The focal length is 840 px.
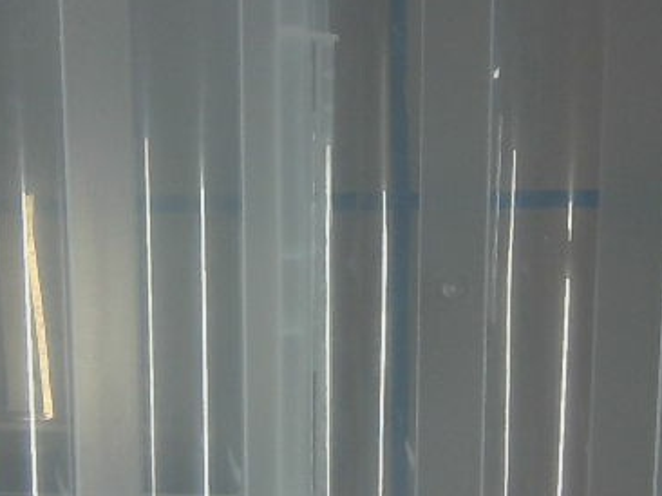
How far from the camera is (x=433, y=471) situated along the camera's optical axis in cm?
49.3

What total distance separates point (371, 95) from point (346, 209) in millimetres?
65

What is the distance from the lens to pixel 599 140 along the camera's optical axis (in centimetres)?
45.8

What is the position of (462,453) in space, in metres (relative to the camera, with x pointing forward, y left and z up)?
(0.490, -0.076, -0.120)

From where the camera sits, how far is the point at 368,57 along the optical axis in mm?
458

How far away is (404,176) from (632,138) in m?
0.13

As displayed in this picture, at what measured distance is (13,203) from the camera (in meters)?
0.48

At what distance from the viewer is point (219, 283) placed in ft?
1.57

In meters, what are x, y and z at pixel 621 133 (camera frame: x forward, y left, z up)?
(0.457, -0.161, 0.064)

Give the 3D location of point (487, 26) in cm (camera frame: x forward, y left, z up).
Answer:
(45.2, -8.5, 12.1)

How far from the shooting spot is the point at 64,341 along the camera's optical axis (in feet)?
1.60

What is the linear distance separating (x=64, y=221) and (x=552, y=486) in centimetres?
31.7

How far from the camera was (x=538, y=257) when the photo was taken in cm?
47.0

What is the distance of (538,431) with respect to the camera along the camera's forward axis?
0.48 m

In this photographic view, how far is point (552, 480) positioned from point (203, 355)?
215mm

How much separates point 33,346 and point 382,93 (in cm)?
24.2

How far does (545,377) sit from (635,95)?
0.550 ft

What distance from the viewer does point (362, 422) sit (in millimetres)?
490
